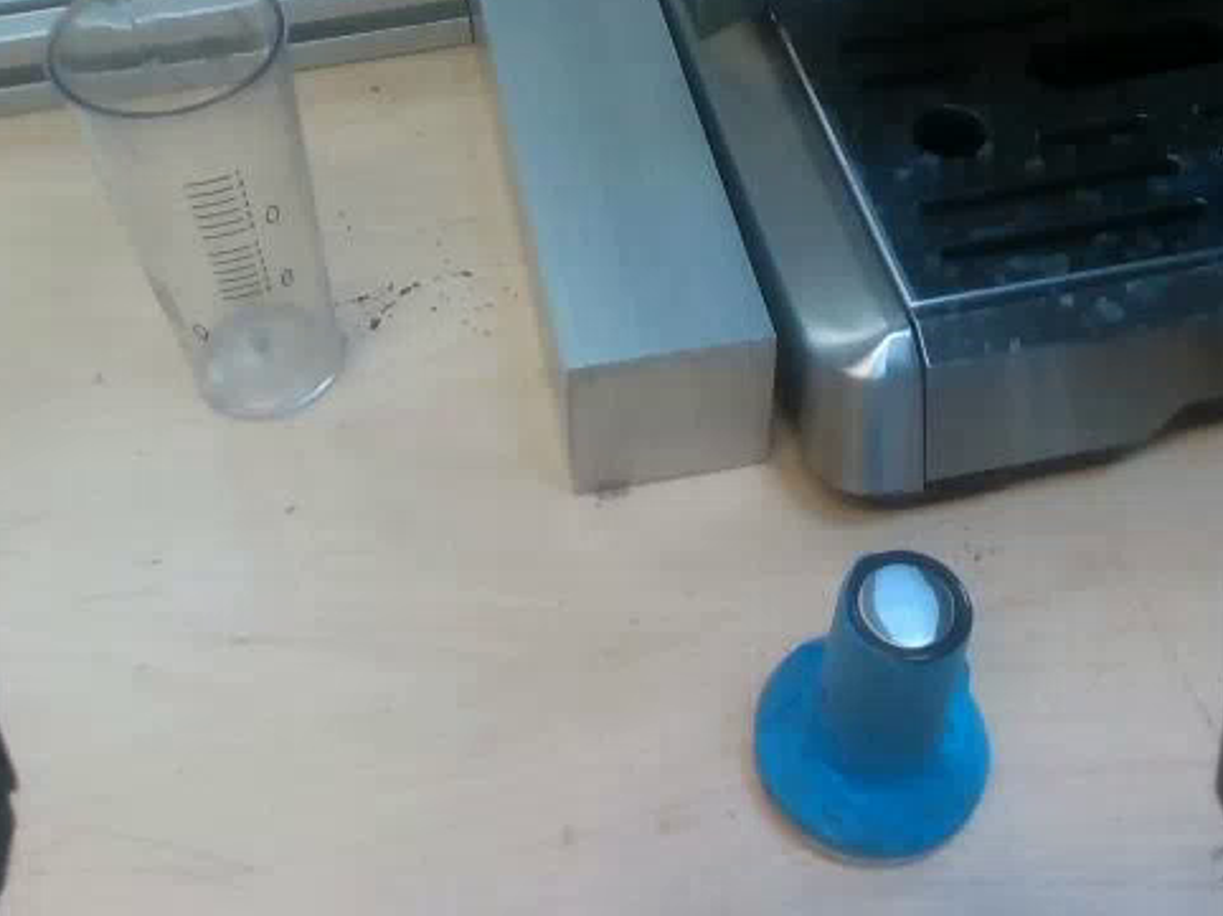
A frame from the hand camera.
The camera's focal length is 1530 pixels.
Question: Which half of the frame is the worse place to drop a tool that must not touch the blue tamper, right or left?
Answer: right

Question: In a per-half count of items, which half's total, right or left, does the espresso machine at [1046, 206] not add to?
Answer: left

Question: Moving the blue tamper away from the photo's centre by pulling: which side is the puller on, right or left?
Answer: right

